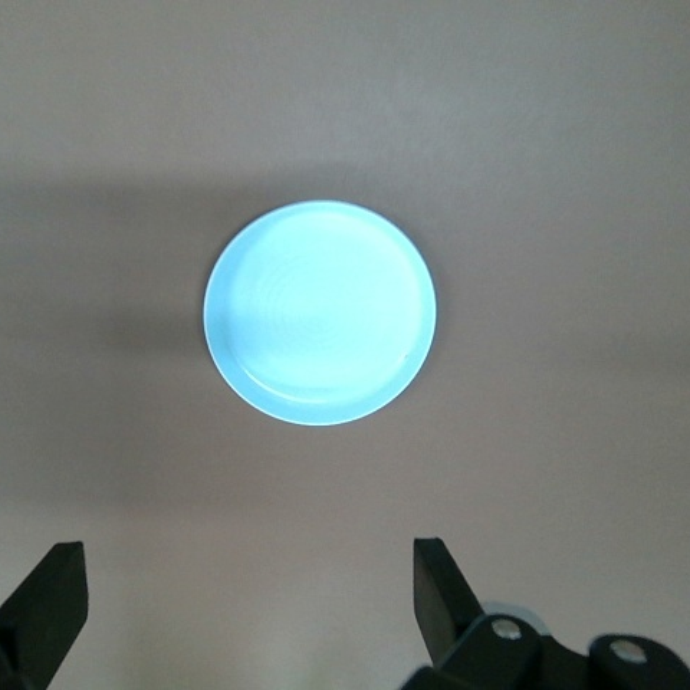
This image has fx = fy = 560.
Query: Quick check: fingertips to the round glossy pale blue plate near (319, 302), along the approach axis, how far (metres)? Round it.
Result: Looks like 0.30 m.
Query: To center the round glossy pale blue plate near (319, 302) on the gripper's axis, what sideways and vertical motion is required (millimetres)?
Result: It's 41 mm right and 62 mm up.
